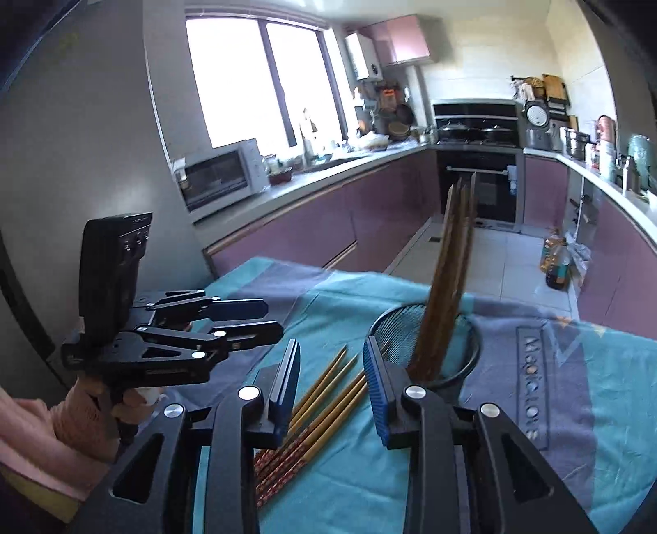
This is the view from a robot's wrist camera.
distance camera pixel (415, 315)
Give it in m. Roughly is fine. Answer: ~0.2 meters
Pixel (324, 98) vs pixel (244, 115): is the first one nearer the camera? Reply YES or NO. Answer: NO
Is pixel (210, 398) nearer the camera than pixel (391, 463), or is it the reverse? Answer: Pixel (391, 463)
In this picture, how far from the camera is pixel (375, 89)? Give it in m. Roughly is fine. Answer: ~2.1 meters
How far is pixel (398, 162) from me, looking through this camera? Give it in m. Roughly is fine. Answer: ~1.6 meters
How long would a straight line from pixel (375, 89) to pixel (244, 115) be? Give it in m. Roughly is fine. Answer: ~1.6 meters
I want to know how far pixel (210, 398) is from pixel (398, 162). Give it in m. Roughly is fine. Answer: ~1.8 meters
